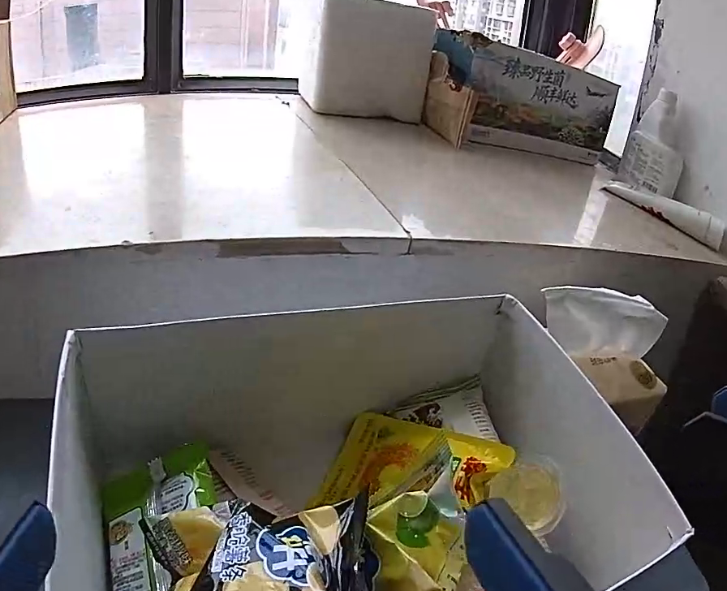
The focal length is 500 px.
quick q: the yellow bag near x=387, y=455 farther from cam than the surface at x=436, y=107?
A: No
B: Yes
A: No

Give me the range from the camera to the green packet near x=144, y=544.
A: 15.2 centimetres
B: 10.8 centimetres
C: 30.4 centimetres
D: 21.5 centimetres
D: 21.5 centimetres

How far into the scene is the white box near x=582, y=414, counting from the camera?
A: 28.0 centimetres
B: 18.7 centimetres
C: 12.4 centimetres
A: 28.0 centimetres

